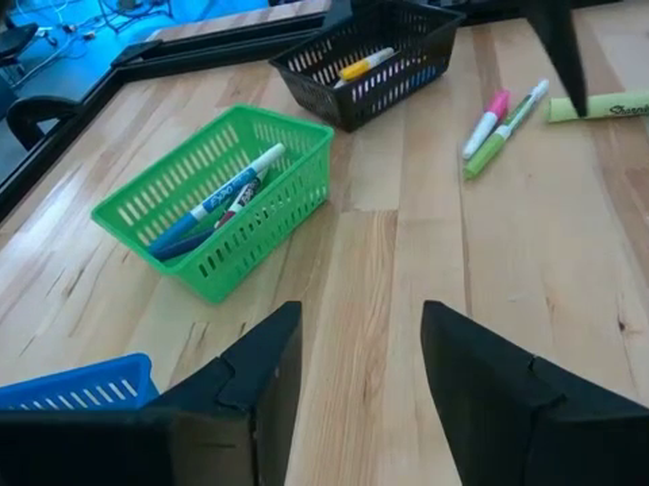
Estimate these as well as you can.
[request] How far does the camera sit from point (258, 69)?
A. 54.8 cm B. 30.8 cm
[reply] A
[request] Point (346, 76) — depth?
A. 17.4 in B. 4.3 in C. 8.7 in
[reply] A
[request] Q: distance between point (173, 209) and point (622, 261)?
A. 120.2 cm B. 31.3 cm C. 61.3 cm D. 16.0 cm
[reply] B
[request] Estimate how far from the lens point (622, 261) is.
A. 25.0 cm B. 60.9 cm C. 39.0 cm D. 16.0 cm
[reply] A
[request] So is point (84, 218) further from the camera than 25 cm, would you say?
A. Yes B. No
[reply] A
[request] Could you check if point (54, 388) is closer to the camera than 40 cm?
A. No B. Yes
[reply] B
